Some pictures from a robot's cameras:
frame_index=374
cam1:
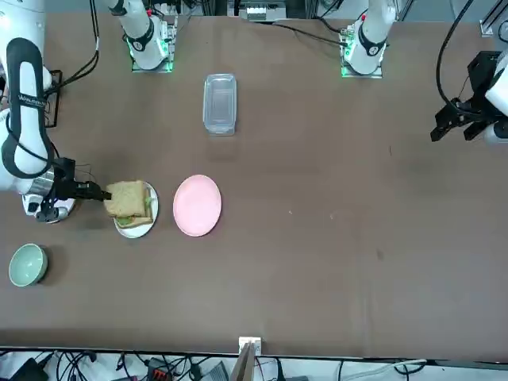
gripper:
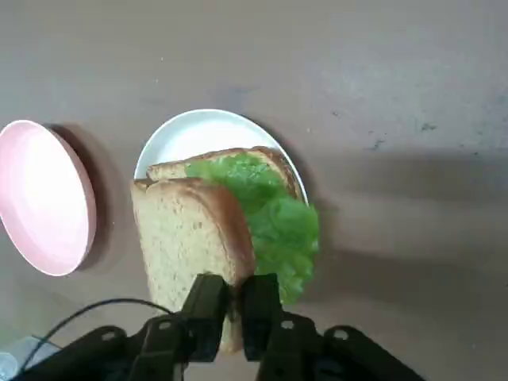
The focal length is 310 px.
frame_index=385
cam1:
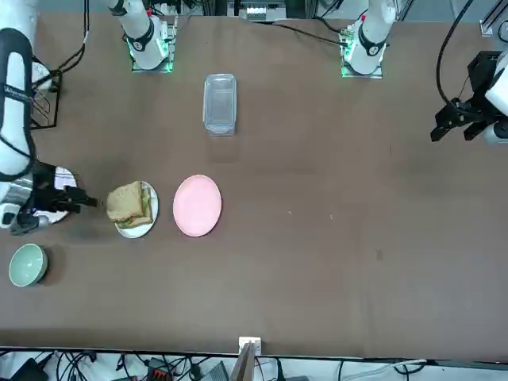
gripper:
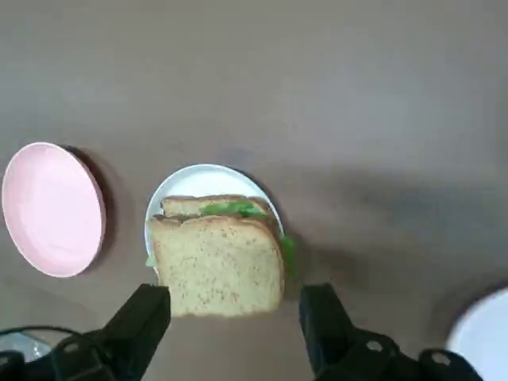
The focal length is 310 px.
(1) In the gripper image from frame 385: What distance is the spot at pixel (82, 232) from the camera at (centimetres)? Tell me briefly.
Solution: It's roughly 45.2 cm from the lens.
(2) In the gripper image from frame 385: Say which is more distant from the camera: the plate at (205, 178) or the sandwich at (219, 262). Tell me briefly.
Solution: The plate, by depth.
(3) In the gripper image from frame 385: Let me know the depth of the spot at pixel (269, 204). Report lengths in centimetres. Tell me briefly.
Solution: I'd say 33.5 cm.
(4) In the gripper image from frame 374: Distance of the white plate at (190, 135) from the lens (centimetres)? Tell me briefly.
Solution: Roughly 27.8 cm from the viewpoint.
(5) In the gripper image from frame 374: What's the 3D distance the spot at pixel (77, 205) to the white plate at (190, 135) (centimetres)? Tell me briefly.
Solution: Around 20.2 cm, point to point.
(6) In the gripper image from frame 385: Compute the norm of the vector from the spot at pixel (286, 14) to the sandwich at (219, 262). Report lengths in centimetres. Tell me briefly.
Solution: Estimated: 26.5 cm.
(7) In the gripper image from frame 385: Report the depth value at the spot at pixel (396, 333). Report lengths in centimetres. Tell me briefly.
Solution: I'd say 32.2 cm.
